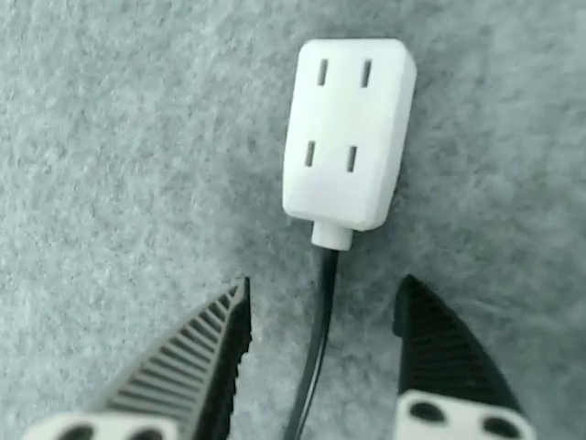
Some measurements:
[request] I'm checking: the white outlet block at (349, 134) further than 3 inches from the camera? Format: JSON
[reply] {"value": true}
[request] I'm checking: pixel (483, 148) further than 6 inches from the camera? Format: JSON
[reply] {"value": false}
[request] I'm checking: pixel (284, 236) further than 3.5 inches from the camera? Format: JSON
[reply] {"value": true}
[request] I'm checking: pixel (355, 155) further than 2 inches from the camera? Format: JSON
[reply] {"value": true}
[request] I'm checking: pixel (218, 372) further than 1 inch from the camera? Format: JSON
[reply] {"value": true}
[request] I'm checking: pixel (490, 214) further than 11 inches from the camera? Format: JSON
[reply] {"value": false}
[request] Work out which of pixel (546, 271) and pixel (95, 200) is closer to the camera. Format: JSON
[reply] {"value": "pixel (546, 271)"}
